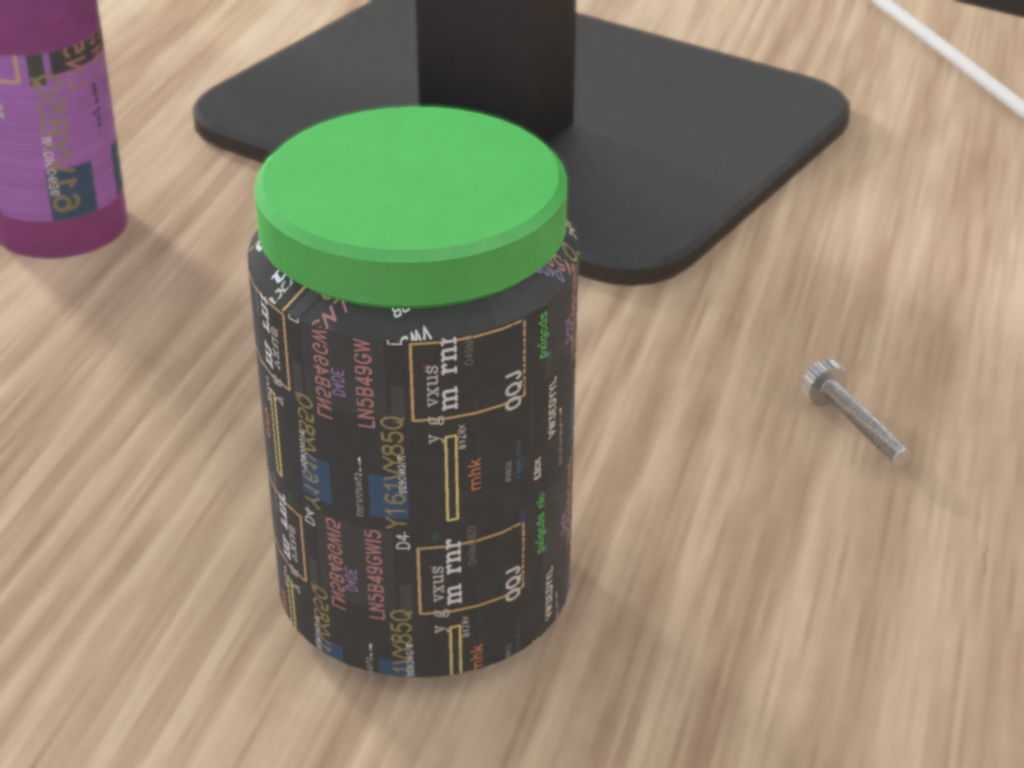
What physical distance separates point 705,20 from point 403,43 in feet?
0.453

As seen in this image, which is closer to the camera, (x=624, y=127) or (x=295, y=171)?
(x=295, y=171)

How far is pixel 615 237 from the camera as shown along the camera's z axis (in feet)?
2.043

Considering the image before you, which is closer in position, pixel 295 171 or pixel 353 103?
pixel 295 171

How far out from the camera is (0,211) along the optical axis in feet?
2.052

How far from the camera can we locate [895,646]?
0.472 meters

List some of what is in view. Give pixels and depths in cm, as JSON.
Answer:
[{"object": "jar", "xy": [417, 385], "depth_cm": 40.3}]

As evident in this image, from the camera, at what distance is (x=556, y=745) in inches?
17.47

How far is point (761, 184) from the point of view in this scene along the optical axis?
65.5cm

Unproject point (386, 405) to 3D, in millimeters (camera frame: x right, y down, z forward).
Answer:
(-28, 5, 406)

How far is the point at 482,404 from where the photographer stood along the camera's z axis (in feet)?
1.346

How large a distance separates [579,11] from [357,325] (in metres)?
0.437

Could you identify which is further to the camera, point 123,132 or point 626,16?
point 626,16

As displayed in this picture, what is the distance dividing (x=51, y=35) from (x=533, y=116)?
7.01 inches

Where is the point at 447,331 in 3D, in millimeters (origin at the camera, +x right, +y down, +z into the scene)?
(-14, -12, 397)

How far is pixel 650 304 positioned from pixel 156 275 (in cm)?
16.9

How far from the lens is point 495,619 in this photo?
45.0 cm

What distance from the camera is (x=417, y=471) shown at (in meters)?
0.417
